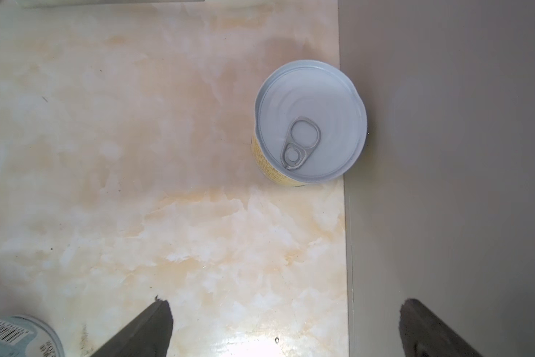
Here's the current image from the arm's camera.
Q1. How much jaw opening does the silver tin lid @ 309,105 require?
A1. about 72 mm

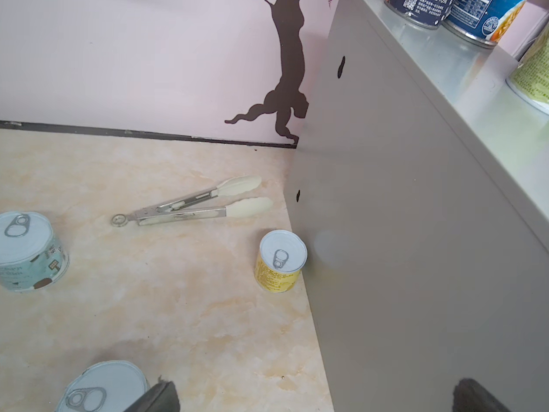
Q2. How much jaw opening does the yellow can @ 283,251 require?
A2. about 70 mm

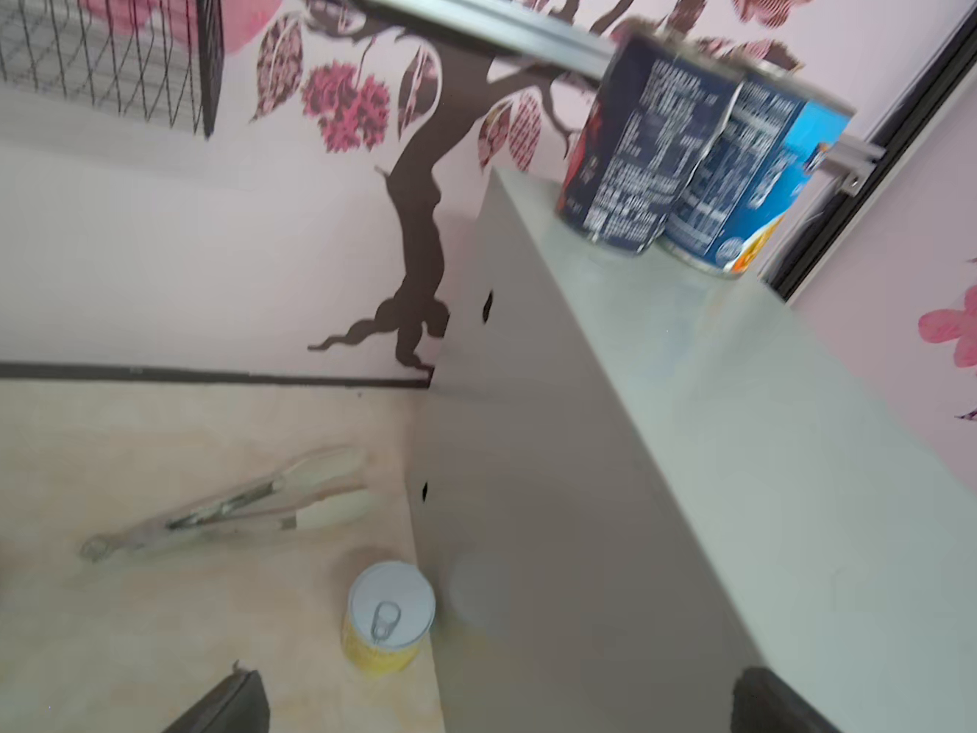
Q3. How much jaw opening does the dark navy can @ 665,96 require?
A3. about 71 mm

